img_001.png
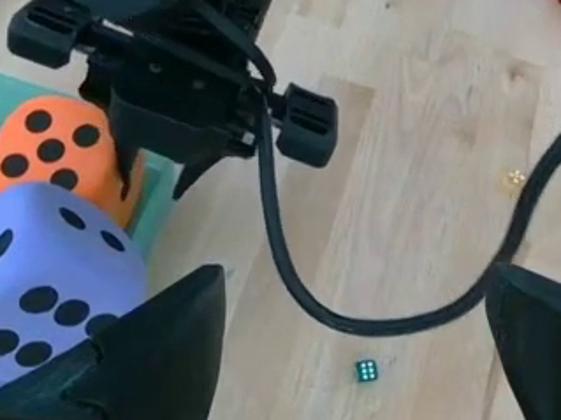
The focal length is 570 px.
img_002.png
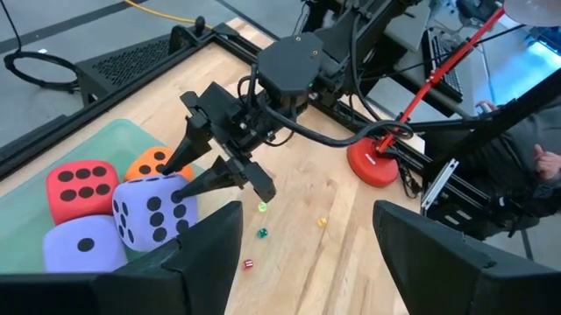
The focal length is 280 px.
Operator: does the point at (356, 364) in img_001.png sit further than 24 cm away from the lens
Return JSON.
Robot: {"result": true}
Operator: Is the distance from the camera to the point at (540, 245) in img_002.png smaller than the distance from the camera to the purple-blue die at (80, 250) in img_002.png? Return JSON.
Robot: {"result": false}
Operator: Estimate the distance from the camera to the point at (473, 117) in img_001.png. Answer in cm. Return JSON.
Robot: {"result_cm": 48.1}
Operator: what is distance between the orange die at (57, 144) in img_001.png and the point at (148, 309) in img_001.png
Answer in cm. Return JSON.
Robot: {"result_cm": 30.7}
